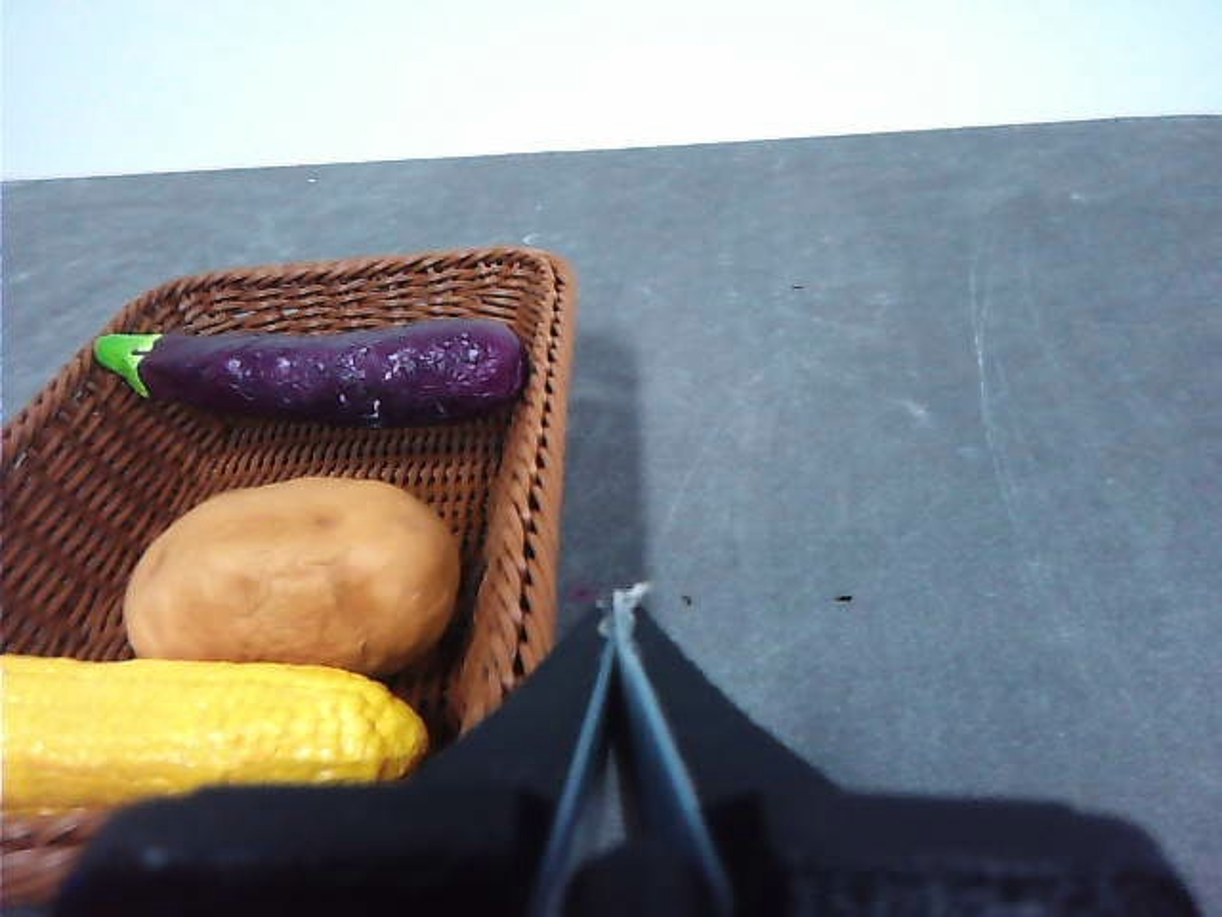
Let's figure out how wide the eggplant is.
I'd put it at 32 mm.
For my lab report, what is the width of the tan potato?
Probably around 53 mm.
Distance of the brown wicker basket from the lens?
311 mm or so.
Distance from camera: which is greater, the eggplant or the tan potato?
My answer is the eggplant.
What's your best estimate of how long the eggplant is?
That's around 148 mm.
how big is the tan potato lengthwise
Roughly 86 mm.
